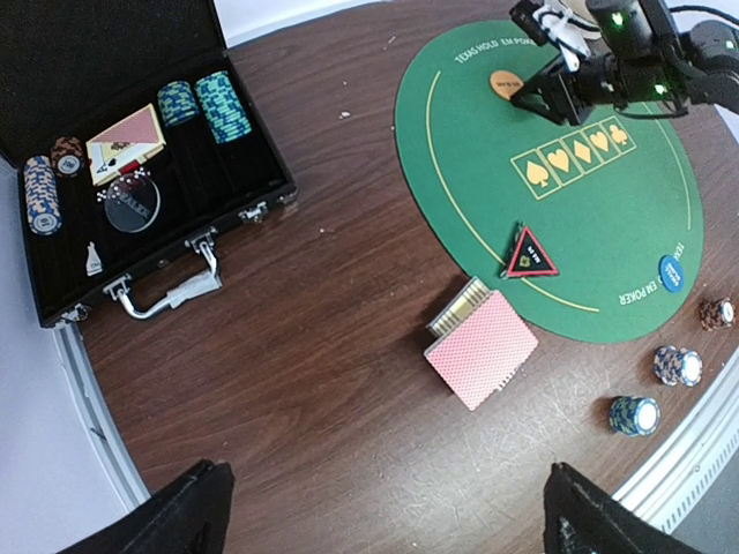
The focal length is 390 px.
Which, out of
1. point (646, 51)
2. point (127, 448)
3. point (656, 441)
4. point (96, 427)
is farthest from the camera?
point (656, 441)

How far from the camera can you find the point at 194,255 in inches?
13.77

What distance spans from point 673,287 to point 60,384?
75.1 centimetres

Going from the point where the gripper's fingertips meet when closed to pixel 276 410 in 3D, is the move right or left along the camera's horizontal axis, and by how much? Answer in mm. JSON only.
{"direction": "left", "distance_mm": 94}

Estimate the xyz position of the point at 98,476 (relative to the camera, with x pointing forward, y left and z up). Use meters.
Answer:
(0.307, 0.301, -0.200)

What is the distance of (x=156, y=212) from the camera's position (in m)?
0.34

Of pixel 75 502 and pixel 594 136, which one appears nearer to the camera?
pixel 75 502

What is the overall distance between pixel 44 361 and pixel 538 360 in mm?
531

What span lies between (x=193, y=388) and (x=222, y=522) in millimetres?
266

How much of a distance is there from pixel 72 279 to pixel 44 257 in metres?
0.05

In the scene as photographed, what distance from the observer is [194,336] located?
334mm

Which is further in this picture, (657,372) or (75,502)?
(657,372)

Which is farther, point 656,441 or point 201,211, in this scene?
point 656,441

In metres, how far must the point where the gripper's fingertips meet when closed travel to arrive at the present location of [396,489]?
0.27

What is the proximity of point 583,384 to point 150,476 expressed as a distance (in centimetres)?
45.0

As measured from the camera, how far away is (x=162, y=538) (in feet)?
0.20

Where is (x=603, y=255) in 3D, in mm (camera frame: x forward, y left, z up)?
(403, -261, 39)

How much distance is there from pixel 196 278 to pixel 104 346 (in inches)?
4.98

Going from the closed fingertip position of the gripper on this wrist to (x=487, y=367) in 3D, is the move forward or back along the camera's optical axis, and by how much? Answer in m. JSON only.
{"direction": "forward", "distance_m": 0.231}

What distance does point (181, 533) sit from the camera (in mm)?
69

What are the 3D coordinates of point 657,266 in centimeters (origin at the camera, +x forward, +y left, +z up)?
(41.3, -35.7, 2.9)

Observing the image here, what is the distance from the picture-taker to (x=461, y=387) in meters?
0.32

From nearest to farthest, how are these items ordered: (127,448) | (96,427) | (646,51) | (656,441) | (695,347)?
(646,51) → (127,448) → (96,427) → (656,441) → (695,347)

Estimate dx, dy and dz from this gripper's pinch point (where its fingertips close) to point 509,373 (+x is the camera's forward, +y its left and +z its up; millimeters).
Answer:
(233, -114, -22)

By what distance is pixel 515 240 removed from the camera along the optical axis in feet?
1.27

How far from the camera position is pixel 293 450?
0.32 metres

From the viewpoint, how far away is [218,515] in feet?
0.29
